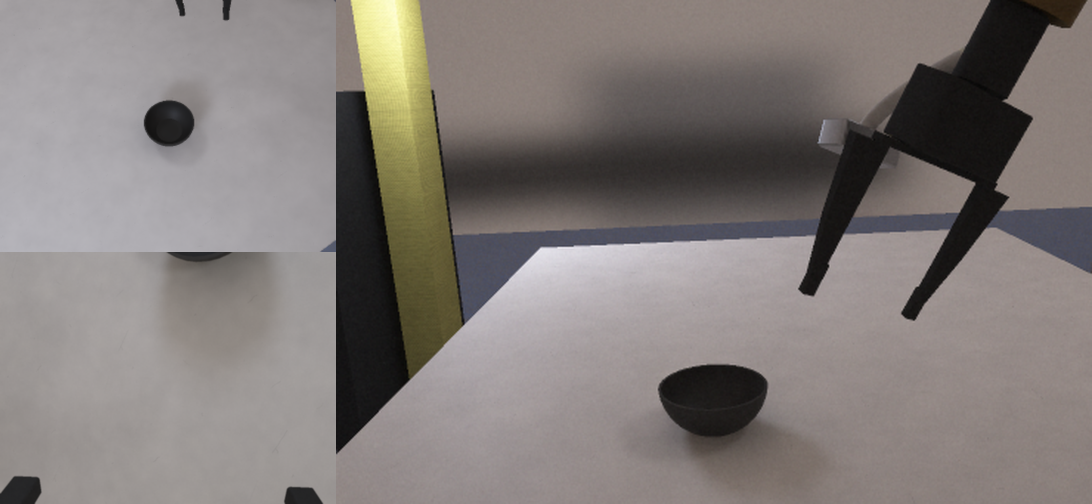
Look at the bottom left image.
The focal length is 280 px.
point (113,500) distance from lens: 33.7 cm.
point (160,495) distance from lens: 31.4 cm.
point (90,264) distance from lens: 33.6 cm.
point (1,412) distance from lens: 40.0 cm.
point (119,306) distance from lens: 32.4 cm.
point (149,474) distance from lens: 31.8 cm.
